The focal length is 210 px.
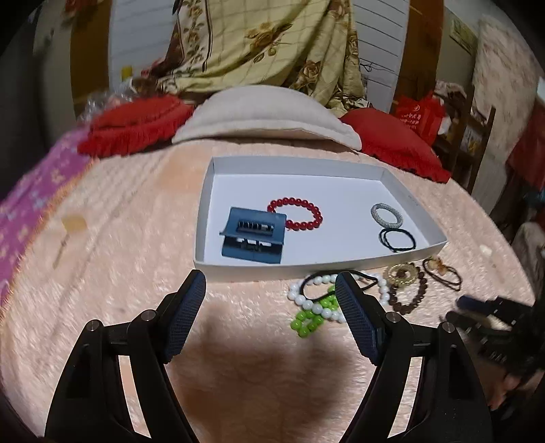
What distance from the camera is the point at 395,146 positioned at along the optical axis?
474 mm

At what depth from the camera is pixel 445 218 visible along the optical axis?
1.069 ft

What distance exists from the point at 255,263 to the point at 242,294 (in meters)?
0.04

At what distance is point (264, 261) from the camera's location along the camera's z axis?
21.5cm

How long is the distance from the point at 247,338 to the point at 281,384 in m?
0.05

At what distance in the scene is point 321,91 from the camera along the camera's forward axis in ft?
2.85

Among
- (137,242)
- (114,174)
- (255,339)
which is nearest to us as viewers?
(255,339)

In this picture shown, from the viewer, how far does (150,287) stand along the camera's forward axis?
0.580 ft

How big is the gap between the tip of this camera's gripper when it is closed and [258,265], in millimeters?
50

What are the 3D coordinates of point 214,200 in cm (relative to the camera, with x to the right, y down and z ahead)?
(-7.7, -3.1, 28.4)

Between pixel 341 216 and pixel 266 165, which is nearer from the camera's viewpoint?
pixel 341 216

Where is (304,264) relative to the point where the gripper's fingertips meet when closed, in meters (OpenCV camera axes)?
(0.031, 0.003, 0.054)

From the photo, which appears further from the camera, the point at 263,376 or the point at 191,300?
the point at 263,376

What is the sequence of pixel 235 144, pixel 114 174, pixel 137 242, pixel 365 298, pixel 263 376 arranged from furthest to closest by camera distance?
1. pixel 235 144
2. pixel 114 174
3. pixel 137 242
4. pixel 263 376
5. pixel 365 298

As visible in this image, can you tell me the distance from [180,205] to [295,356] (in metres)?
0.23

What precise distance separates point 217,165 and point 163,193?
3.89 inches

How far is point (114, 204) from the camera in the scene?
0.26 metres

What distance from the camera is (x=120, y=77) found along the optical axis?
2.379 feet

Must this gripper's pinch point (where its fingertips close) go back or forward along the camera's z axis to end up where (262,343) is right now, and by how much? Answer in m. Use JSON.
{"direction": "forward", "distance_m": 0.024}

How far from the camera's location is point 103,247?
0.637ft

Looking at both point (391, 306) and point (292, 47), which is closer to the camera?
point (391, 306)

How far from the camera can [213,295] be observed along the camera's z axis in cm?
18.2

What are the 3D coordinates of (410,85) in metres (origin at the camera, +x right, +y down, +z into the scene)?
(0.937, -0.916, 0.932)

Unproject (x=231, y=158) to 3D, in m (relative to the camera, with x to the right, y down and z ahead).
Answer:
(-0.062, -0.104, 0.324)

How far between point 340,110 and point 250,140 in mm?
736

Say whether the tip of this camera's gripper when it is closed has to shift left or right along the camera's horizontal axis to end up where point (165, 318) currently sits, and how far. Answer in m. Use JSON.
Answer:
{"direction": "left", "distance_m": 0.041}

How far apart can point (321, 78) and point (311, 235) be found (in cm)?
95.6
